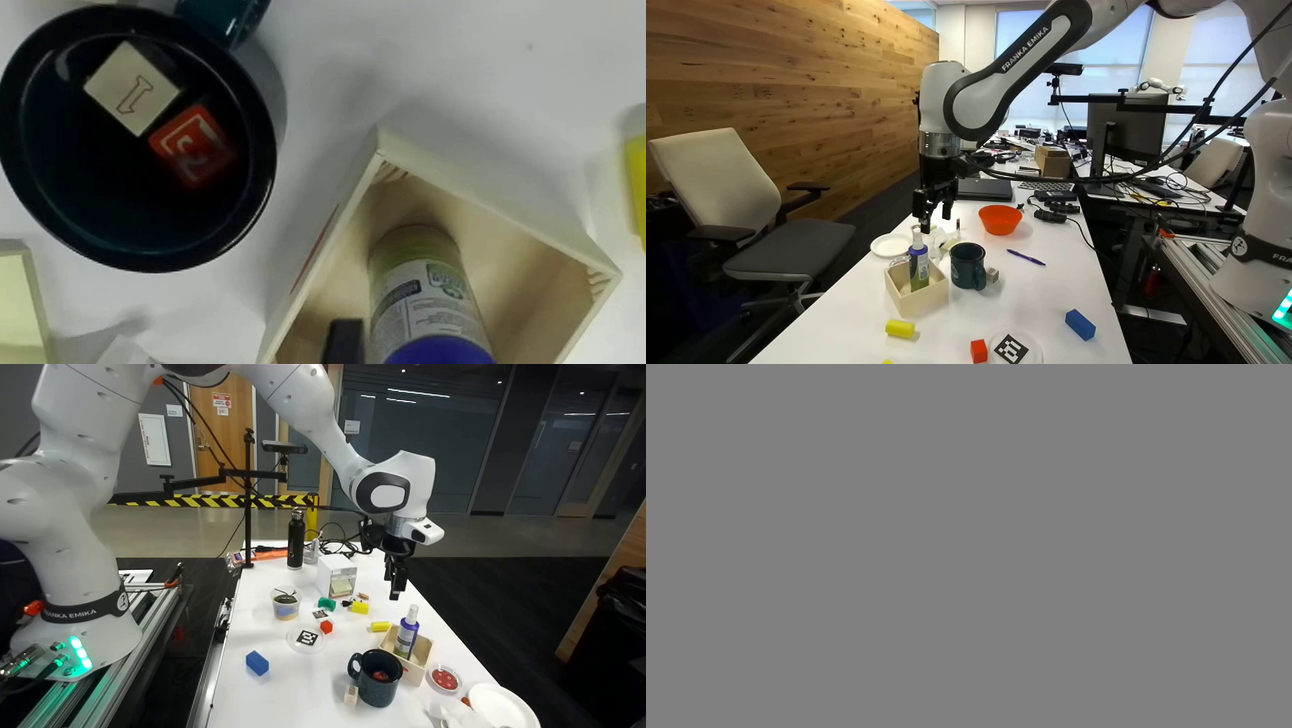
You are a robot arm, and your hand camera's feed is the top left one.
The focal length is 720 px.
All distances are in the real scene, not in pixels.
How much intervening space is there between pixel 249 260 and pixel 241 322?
3.9 cm

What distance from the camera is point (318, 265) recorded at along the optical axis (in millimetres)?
336

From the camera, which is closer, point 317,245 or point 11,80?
point 11,80

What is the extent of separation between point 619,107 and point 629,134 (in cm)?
1.6

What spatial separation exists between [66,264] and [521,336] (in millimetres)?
251

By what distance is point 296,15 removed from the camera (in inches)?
14.39

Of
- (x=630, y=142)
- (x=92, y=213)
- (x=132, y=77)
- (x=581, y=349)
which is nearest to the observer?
(x=92, y=213)

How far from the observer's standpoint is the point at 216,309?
413 millimetres

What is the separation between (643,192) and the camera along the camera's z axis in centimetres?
36.2

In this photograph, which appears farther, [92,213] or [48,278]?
[48,278]

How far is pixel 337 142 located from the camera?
1.254 feet

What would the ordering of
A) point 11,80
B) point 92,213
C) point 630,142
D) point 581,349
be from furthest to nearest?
point 581,349, point 630,142, point 92,213, point 11,80

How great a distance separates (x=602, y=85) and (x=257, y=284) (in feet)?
0.700

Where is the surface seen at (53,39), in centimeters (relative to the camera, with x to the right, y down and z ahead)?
(-9.5, -5.0, 28.0)

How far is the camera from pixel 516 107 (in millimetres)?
371

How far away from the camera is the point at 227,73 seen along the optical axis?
28.1 centimetres

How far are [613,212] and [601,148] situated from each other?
38mm

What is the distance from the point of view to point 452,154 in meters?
0.378

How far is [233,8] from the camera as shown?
29.1 centimetres

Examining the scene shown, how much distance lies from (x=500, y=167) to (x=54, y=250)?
0.242 m

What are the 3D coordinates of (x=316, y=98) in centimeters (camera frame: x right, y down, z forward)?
(-0.2, -4.2, 37.6)

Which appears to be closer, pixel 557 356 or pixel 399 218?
pixel 557 356

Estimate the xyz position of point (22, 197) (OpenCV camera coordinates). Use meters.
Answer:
(-0.115, 0.007, 0.297)
